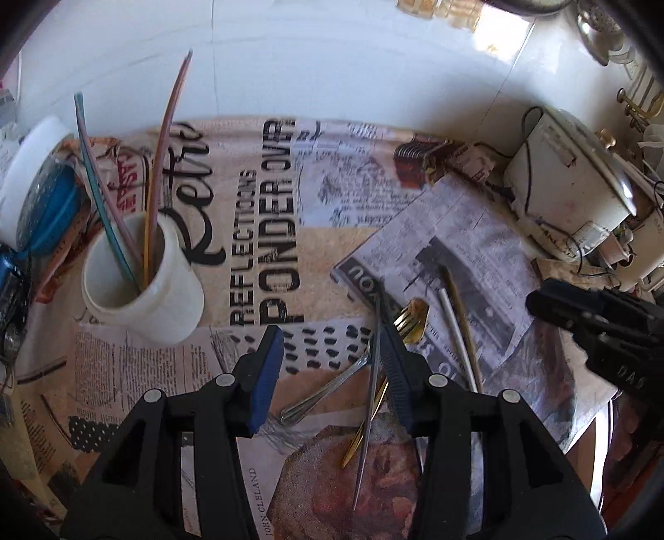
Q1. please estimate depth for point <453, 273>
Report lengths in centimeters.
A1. 28.8 centimeters.

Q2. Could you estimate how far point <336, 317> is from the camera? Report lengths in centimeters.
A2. 24.1 centimeters.

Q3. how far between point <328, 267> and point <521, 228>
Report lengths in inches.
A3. 14.4 inches.

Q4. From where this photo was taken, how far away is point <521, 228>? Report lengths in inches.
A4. 14.4 inches.

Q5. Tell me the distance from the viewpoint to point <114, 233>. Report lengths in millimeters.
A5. 145 millimeters.

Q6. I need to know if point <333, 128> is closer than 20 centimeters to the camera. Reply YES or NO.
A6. NO.

